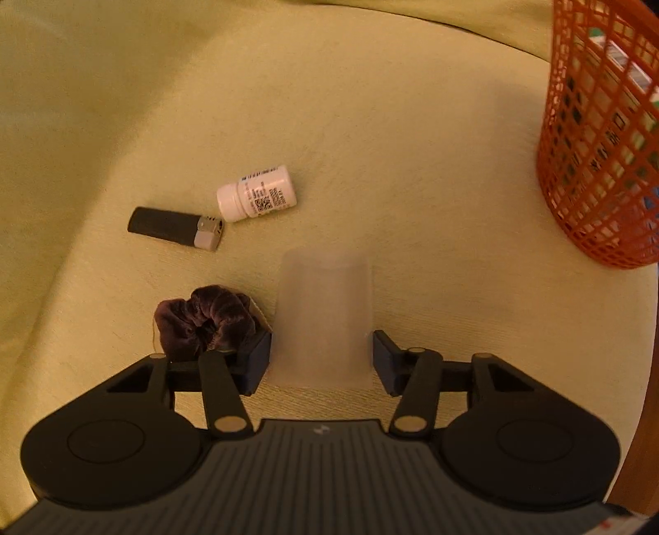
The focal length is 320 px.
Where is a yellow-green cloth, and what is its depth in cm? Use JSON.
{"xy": [371, 144], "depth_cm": 19.0}
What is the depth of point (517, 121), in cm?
19.8
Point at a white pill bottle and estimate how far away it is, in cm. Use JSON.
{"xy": [258, 194], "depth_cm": 16.1}
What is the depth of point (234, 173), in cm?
18.9
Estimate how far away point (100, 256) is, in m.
0.182
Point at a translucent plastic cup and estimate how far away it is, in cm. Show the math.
Location: (325, 317)
Edges: (274, 317), (373, 321)
Span in the image = √((373 − 274)² + (321 − 317)²) = 99 px
Real span ≈ 4.8 cm
Depth = focal length × real span ÷ span in the image = 320 × 4.8 ÷ 99 = 15.5 cm
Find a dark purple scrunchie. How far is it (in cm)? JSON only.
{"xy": [206, 321], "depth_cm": 14.2}
